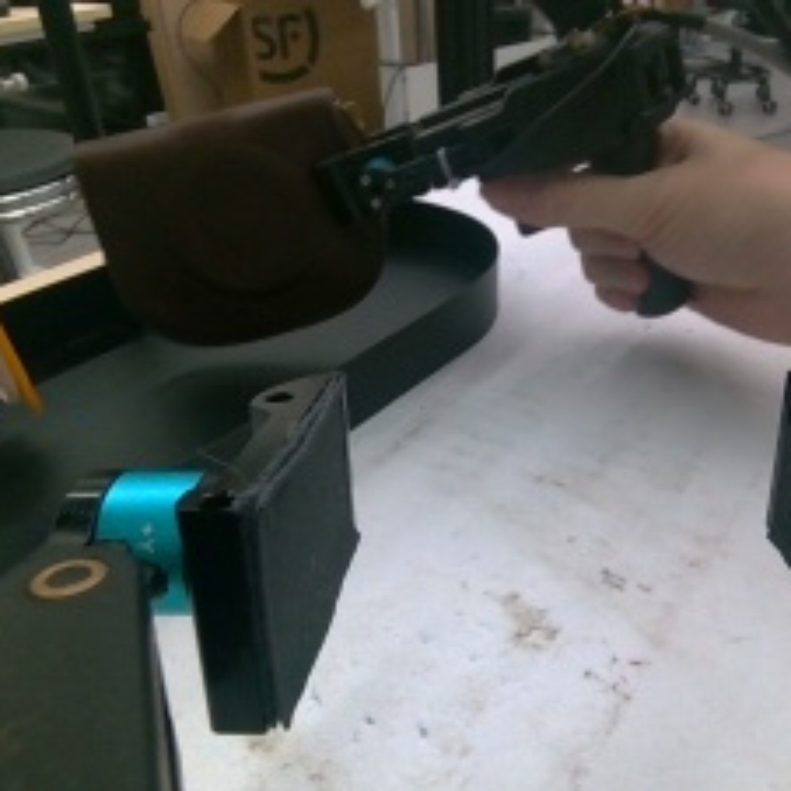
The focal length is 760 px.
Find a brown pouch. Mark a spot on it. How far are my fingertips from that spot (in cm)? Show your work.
Where the fingertips would meet: at (566, 461), depth: about 11.2 cm
Brown pouch: at (236, 260), depth: about 28.6 cm
Ahead = object depth - fingertip depth = 28.6 - 11.2 = 17.4 cm
Right of the fingertips: about -10.8 cm
Down from the fingertips: about -6.5 cm
Total distance = sqrt(ahead^2 + right^2 + down^2) = sqrt(17.4^2 + (-10.8)^2 + (-6.5)^2) = 21.5 cm
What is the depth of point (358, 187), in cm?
27.5
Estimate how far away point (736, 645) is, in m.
0.21
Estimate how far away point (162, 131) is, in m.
0.27
